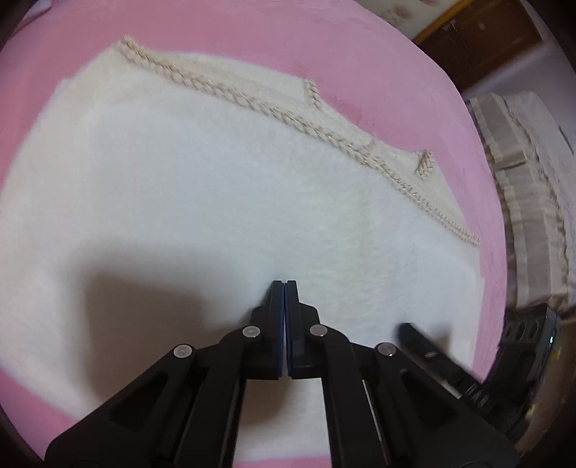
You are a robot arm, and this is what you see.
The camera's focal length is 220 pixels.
Question: depth check: point x=306, y=161 vs the white fluffy garment located at x=216, y=202, which is farther
Answer: Point x=306, y=161.

Question: Is point x=368, y=188 at less than 7 centimeters from the camera?
Answer: No.

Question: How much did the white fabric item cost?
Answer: The photo doesn't show what the white fabric item cost, so I can't tell.

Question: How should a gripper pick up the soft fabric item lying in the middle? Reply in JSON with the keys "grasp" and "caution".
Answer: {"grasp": "pinch a fold or an edge of the fabric gently and lift slowly", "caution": "avoid pulling on the stitched seam or snagging the fabric"}

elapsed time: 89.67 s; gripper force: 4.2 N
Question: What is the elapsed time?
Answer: The elapsed time is 89.67 s.

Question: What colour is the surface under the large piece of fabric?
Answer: The surface under it is pink.

